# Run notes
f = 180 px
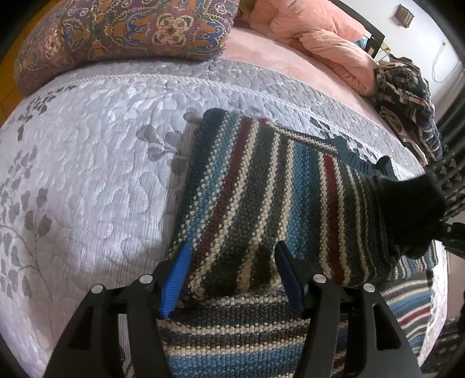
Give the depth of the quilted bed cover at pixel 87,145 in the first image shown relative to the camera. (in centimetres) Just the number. 14.3
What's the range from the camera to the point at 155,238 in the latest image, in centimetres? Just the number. 12.8
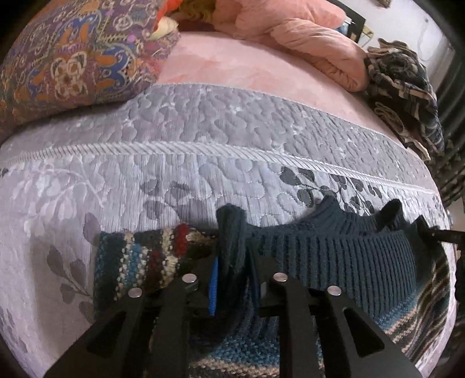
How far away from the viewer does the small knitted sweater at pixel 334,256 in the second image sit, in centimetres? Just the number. 12.5
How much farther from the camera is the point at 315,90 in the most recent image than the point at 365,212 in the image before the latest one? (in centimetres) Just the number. 17.0
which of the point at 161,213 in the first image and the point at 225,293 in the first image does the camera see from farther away point at 161,213 in the first image
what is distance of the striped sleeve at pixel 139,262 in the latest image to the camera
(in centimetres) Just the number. 9.6
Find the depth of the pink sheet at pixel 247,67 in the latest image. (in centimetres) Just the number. 32.0
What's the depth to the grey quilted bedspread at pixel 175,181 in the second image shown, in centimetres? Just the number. 15.1
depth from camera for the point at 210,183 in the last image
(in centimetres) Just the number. 15.6
